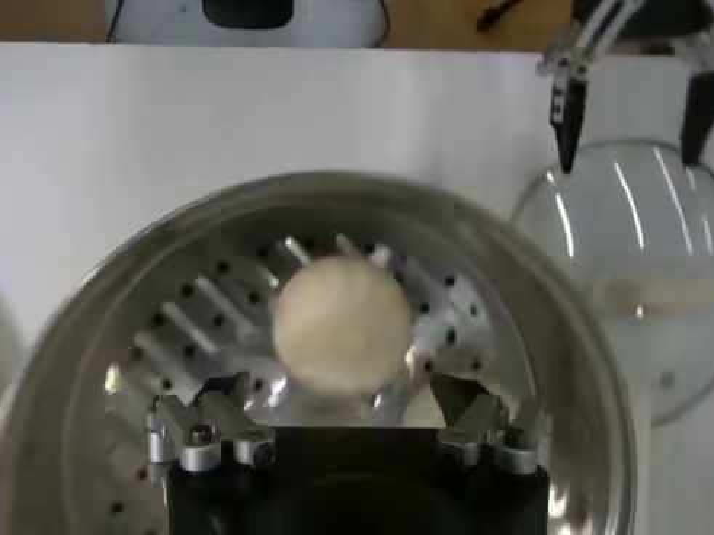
- what depth is pixel x=258, y=143 at
Report lengths in meters. Digits only.
= 0.407
- What's the depth to pixel x=141, y=147? Report lengths in meters. Digits only.
= 0.383
- Verify: pixel x=416, y=119 has smaller depth from the camera than pixel x=461, y=220. Yes or no?
= No
- Pixel x=44, y=407 and pixel x=130, y=304: which of them is farther from the lens?
= pixel x=130, y=304
- If I'm looking through this camera, how far away is pixel x=194, y=73? Report lengths in meters. Digits only.
= 0.393
